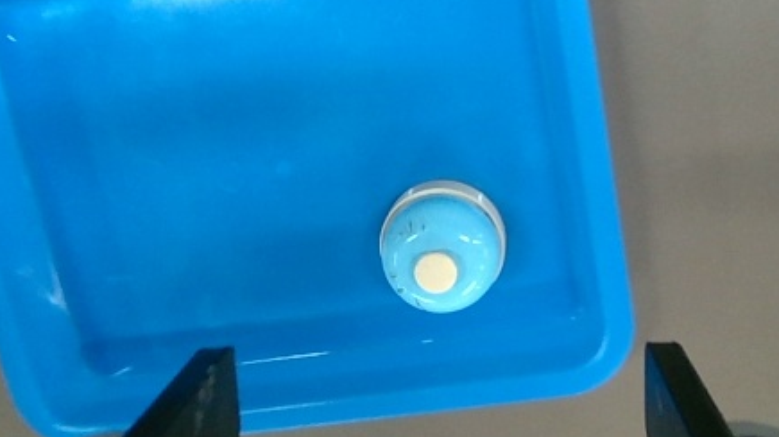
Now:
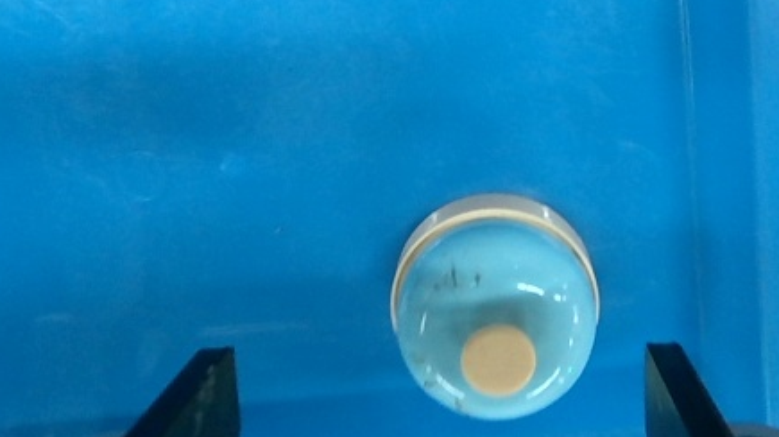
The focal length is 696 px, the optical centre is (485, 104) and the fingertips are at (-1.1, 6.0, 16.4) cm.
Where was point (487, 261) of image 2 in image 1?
[429, 218]
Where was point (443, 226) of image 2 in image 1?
[409, 199]
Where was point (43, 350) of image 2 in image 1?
[176, 282]
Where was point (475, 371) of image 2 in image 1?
[423, 281]
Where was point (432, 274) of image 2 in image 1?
[398, 226]
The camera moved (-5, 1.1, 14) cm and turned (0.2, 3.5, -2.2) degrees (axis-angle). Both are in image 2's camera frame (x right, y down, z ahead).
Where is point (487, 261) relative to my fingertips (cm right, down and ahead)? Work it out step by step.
In image 1: (429, 218)
Lens distortion: small
Without the rotation = (429, 218) rotated by (-0.2, -3.5, 2.2) degrees = (381, 218)
Shift in x = 381 - 487 = -106 px
Pixels from centre = 381 - 485 = -104 px
Depth = (focal length · move right - pixels from centre · move ahead) / shift = (696 · (-5) - (-104) · 14) / (-106) = (-3480 - (-1456)) / (-106) = -2024 / (-106) = 19.1 cm
Right of the camera = (x - centre x) · depth / focal length = (487 - 485) · 19.1 / 696 = 0.1 cm
Down from the camera = (y - centre y) · depth / focal length = (261 - 104) · 19.1 / 696 = 4.3 cm
From the fingertips = (right, down, depth) - fingertips = (0.1, 4.3, 19.1) - (-1.1, 6.0, 16.4) = (1.2, -1.7, 2.7) cm
Between the fingers? no
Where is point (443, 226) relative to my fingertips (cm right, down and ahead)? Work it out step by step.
In image 1: (409, 199)
Lens distortion: small
Without the rotation = (409, 199) rotated by (-0.2, -3.5, 2.2) degrees = (362, 198)
Shift in x = 362 - 443 = -81 px
Pixels from centre = 362 - 485 = -123 px
Depth = (focal length · move right - pixels from centre · move ahead) / shift = (696 · (-5) - (-123) · 14) / (-81) = (-3480 - (-1722)) / (-81) = -1758 / (-81) = 21.7 cm
Right of the camera = (x - centre x) · depth / focal length = (443 - 485) · 21.7 / 696 = -1.3 cm
Down from the camera = (y - centre y) · depth / focal length = (226 - 104) · 21.7 / 696 = 3.8 cm
From the fingertips = (right, down, depth) - fingertips = (-1.3, 3.8, 21.7) - (-1.1, 6.0, 16.4) = (-0.2, -2.2, 5.3) cm
Between the fingers? no
